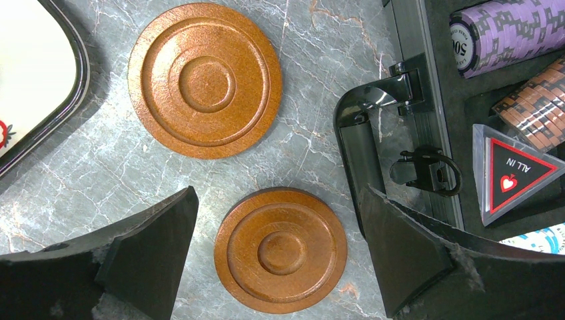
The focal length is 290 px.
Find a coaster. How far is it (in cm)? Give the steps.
Position in the image: (281, 243)
Edge pixels: (214, 250), (346, 250)
Size in pixels = 346 − 214 = 132 px
True size ≈ 10.8 cm
Distance = focal length × true size / size in pixels = 290 × 10.8 / 132 = 23.7 cm
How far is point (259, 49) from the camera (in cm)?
20.4
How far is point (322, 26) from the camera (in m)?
0.215
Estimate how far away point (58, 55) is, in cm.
20.0
